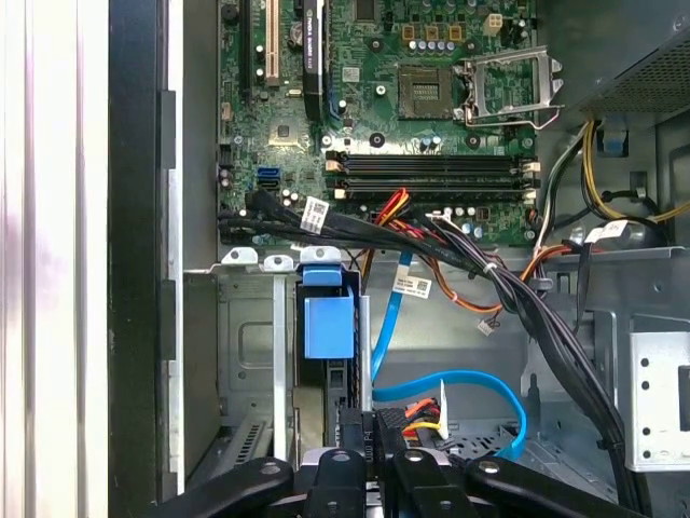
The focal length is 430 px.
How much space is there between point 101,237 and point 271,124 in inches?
6.30

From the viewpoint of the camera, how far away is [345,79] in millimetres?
328

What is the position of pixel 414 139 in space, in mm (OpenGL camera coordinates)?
(55, 95, -329)

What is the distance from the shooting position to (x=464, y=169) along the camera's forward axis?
0.321 m

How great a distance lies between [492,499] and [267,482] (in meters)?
0.055

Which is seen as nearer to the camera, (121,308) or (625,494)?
(121,308)

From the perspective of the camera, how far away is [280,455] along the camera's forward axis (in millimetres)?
183

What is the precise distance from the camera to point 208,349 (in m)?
0.303

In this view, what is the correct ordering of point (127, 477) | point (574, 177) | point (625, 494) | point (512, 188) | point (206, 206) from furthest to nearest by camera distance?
point (574, 177) > point (512, 188) > point (206, 206) > point (625, 494) > point (127, 477)

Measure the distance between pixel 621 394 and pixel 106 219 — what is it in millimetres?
233

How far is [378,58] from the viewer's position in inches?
12.97

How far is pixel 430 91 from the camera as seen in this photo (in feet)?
1.082

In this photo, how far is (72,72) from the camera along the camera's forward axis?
1.098ft

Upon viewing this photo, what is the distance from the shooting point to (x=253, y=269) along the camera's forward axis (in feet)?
0.638

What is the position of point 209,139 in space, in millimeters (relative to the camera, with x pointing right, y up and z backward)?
(-91, 85, -294)

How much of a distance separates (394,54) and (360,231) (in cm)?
16.5

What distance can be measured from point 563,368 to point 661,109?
217 millimetres

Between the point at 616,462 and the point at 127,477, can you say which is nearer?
the point at 127,477

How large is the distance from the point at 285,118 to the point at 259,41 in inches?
2.38

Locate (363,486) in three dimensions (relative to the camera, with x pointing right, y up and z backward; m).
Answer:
(0.005, -0.052, -0.100)

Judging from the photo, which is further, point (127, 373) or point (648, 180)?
point (648, 180)

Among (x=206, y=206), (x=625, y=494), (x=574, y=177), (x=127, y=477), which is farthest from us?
(x=574, y=177)

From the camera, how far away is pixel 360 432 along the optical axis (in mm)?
142
